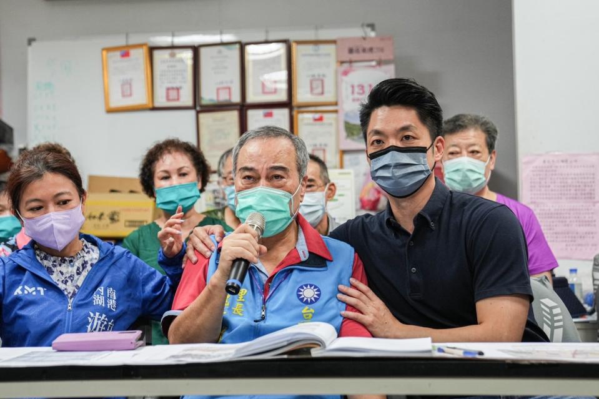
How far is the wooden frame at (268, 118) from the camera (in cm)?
438.7
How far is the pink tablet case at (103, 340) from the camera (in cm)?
121.5
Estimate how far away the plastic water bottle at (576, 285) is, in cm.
321.5
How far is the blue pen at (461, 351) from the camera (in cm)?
104.8
